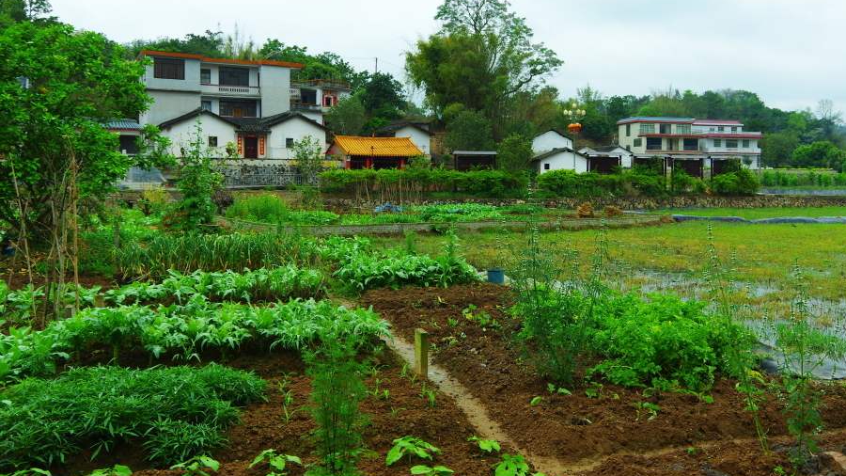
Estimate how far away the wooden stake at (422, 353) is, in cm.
512.1
